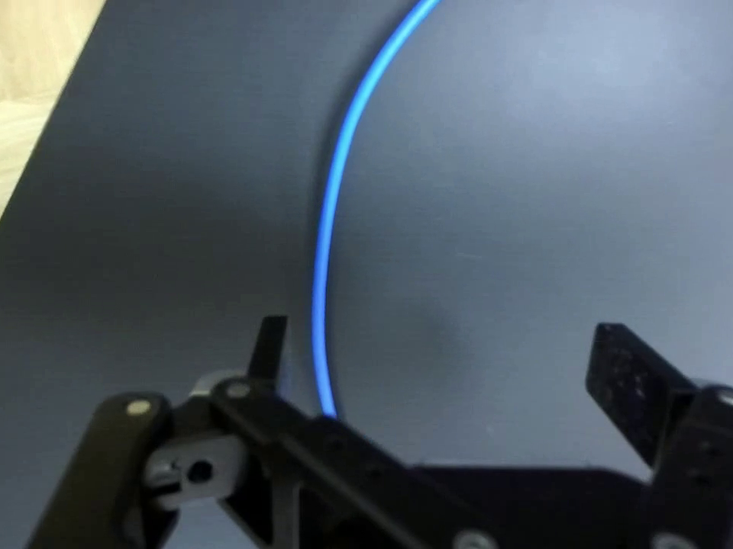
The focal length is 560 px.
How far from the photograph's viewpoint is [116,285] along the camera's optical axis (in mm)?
266

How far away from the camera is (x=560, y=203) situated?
0.832 feet

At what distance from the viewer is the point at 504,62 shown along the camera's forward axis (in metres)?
0.240

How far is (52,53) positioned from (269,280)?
101.0 cm

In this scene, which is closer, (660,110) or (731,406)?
(731,406)

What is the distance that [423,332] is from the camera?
0.268 meters

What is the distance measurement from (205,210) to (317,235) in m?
0.053

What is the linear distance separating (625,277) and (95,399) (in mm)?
264

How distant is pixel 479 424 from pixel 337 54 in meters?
0.185

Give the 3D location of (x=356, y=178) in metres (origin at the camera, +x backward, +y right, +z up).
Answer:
(-0.252, -0.005, 0.043)

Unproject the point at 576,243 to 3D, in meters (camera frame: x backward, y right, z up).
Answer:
(-0.257, 0.094, 0.014)

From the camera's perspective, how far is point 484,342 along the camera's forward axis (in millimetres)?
269

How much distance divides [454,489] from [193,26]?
0.224 meters

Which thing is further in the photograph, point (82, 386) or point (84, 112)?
point (82, 386)

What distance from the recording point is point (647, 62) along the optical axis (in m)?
0.240

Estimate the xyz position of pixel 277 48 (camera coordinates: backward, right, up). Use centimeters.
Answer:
(-24.0, -3.8, 9.8)

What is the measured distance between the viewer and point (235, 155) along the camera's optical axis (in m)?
0.251

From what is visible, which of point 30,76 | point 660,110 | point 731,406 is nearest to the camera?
point 731,406

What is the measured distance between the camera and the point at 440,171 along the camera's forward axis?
25.1cm

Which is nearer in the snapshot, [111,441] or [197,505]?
[111,441]

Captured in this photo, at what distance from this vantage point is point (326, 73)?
242mm

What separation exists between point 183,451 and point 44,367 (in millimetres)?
211

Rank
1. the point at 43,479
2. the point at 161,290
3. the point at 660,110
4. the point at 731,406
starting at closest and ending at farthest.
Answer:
1. the point at 731,406
2. the point at 660,110
3. the point at 161,290
4. the point at 43,479
